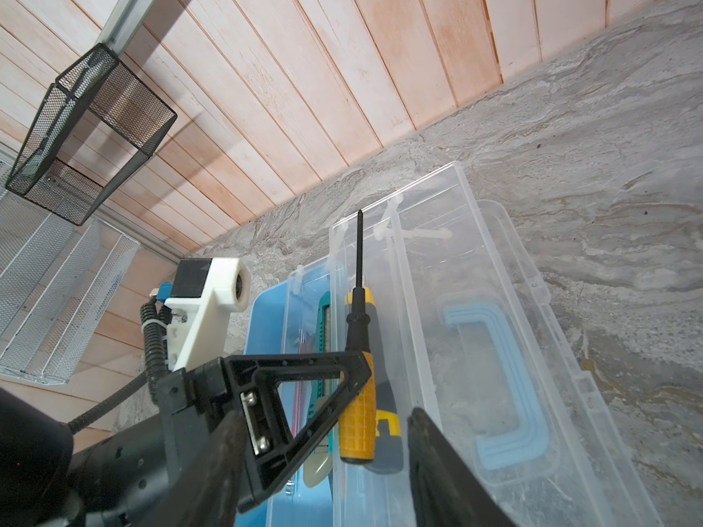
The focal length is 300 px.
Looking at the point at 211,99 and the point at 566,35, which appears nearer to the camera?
the point at 566,35

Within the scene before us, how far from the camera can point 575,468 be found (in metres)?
0.226

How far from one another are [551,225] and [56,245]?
2.978ft

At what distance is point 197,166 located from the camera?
627mm

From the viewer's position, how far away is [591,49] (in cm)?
39.0

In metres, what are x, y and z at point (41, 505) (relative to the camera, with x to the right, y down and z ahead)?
(-0.139, 0.102, 0.119)

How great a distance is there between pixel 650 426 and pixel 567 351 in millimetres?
57

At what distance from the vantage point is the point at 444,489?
7.2cm

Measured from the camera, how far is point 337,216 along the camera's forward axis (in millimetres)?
514

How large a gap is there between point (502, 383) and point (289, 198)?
552 millimetres

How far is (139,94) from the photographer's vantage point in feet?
1.655

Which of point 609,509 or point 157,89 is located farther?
point 157,89

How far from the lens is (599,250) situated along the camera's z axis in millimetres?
283

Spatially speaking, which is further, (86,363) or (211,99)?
(86,363)

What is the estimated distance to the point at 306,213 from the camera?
0.571 m

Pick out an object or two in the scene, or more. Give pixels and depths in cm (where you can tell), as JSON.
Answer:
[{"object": "screwdriver handle", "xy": [356, 424], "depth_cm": 16.7}, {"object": "lid", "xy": [466, 273]}]

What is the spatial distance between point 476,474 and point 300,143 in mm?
539

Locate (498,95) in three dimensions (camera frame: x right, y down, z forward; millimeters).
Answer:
(204, -223, 438)
